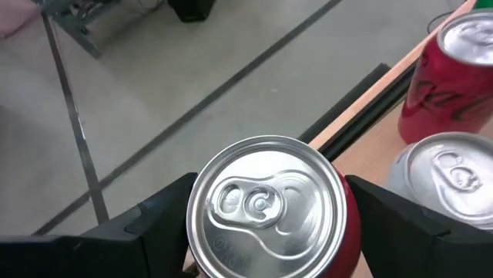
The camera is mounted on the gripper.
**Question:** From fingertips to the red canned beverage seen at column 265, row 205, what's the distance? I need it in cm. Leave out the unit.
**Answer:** 2.8

